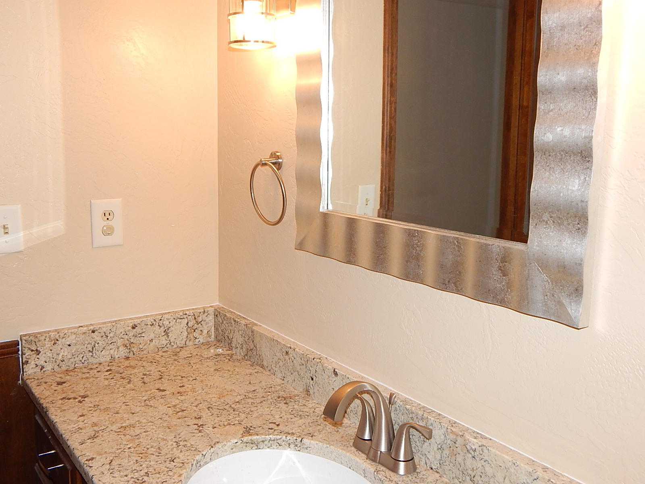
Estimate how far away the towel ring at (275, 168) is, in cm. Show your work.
Endpoints: (270, 153), (278, 225)
Actual size ≈ 17.6 cm
Size in the image = sqrt((278 - 270)^2 + (225 - 153)^2) = 72 px
Focal length ≈ 630 px
Depth = focal length * actual size / size in the image = 630 * 17.6 / 72 = 154.0 cm
